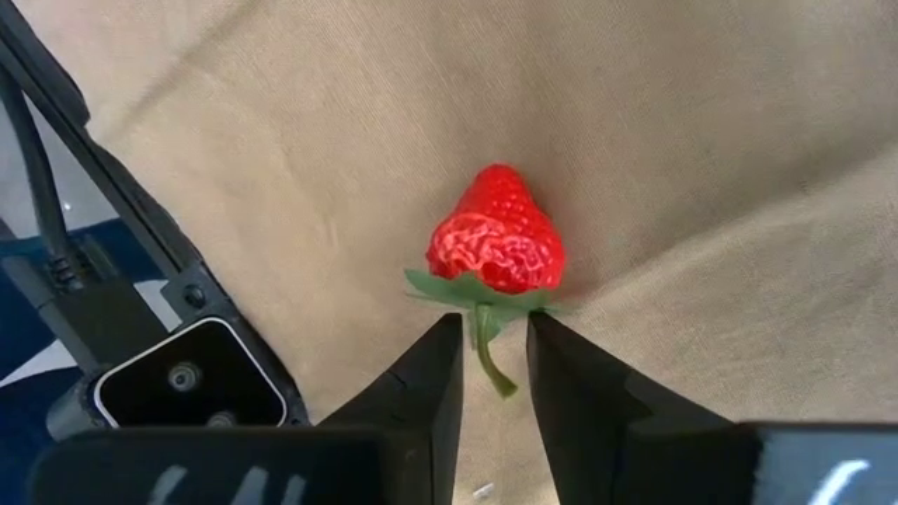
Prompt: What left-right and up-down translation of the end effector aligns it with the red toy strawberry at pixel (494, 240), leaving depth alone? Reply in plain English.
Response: 0.002 metres left and 0.022 metres up, then it's aligned.

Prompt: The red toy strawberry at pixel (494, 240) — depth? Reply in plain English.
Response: 0.102 metres or so.

